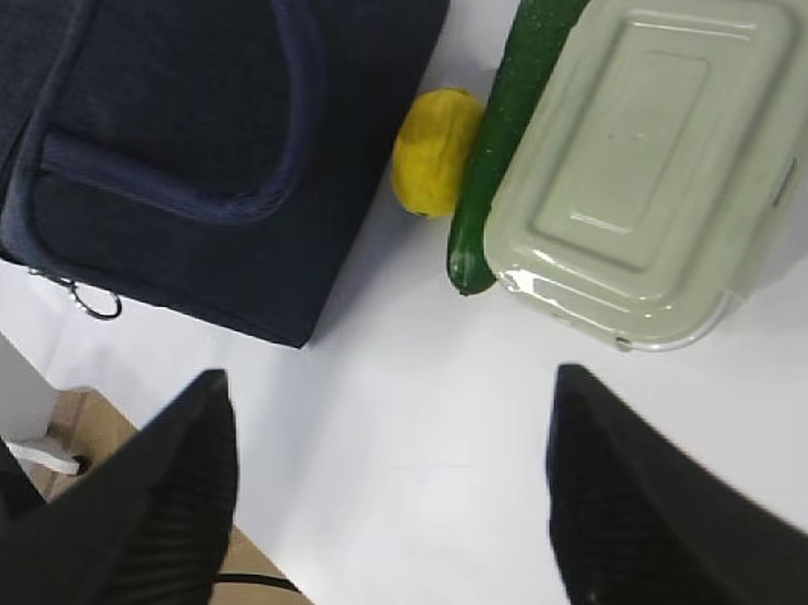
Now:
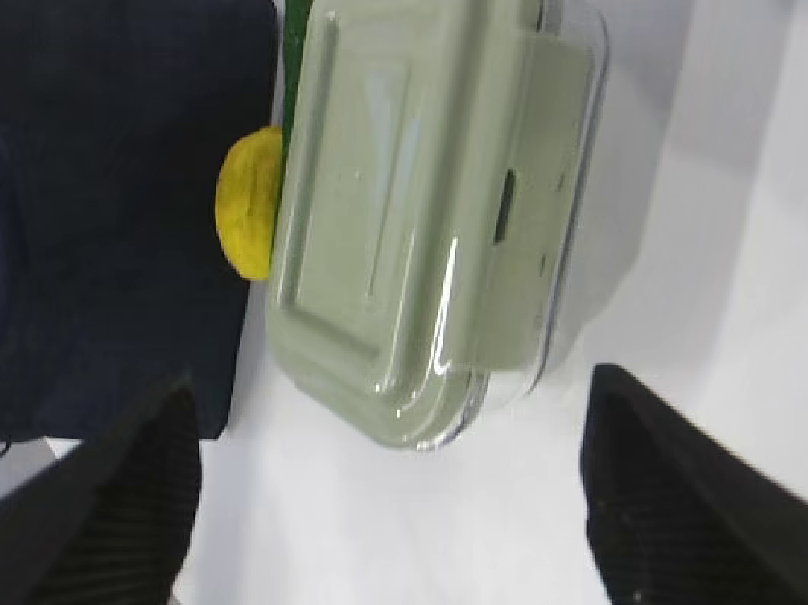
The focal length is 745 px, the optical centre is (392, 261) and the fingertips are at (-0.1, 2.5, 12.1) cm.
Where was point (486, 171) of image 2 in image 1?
[779, 156]
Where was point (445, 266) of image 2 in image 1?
[725, 217]
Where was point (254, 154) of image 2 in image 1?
[452, 106]
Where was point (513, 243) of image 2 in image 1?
[780, 210]
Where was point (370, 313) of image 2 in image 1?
[636, 242]
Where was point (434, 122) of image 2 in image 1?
[741, 111]
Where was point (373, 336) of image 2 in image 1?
[639, 259]
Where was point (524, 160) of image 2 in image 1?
[803, 152]
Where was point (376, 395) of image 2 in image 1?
[636, 301]
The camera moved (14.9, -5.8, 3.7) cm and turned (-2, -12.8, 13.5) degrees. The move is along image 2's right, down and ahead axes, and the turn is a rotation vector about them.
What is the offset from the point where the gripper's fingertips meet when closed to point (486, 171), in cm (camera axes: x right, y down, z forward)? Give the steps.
Match in image 1: (779, 156)
Lens distortion: small
Corrected for the turn = (779, 156) rotated by (2, 12.8, -13.5) degrees = (978, -13)
Parallax in x = 978 - 486 = 492 px
Pixels from centre = 978 - 392 = 586 px
Depth = (focal length * move right - pixels from centre * move ahead) / parallax = (745 * 14.9 - 586 * 3.7) / 492 = (11100.5 - 2168.2) / 492 = 8932.3 / 492 = 18.2 cm
Right of the camera = (x - centre x) * depth / focal length = (486 - 392) * 18.2 / 745 = 2.3 cm
Down from the camera = (y - centre y) * depth / focal length = (171 - 261) * 18.2 / 745 = -2.2 cm
From the fingertips = (right, down, depth) - fingertips = (2.3, -2.2, 18.2) - (-0.1, 2.5, 12.1) = (2.4, -4.7, 6.1) cm
Between the fingers? no
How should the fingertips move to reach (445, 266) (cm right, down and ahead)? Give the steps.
Match in image 1: (725, 217)
Lens distortion: small
Corrected for the turn = (725, 217) rotated by (2, 12.8, -13.5) degrees = (925, 74)
Parallax in x = 925 - 445 = 480 px
Pixels from centre = 925 - 392 = 533 px
Depth = (focal length * move right - pixels from centre * move ahead) / parallax = (745 * 14.9 - 533 * 3.7) / 480 = (11100.5 - 1972.1) / 480 = 9128.4 / 480 = 19.0 cm
Right of the camera = (x - centre x) * depth / focal length = (445 - 392) * 19.0 / 745 = 1.4 cm
Down from the camera = (y - centre y) * depth / focal length = (266 - 261) * 19.0 / 745 = 0.1 cm
From the fingertips = (right, down, depth) - fingertips = (1.4, 0.1, 19.0) - (-0.1, 2.5, 12.1) = (1.5, -2.4, 6.9) cm
Between the fingers? no
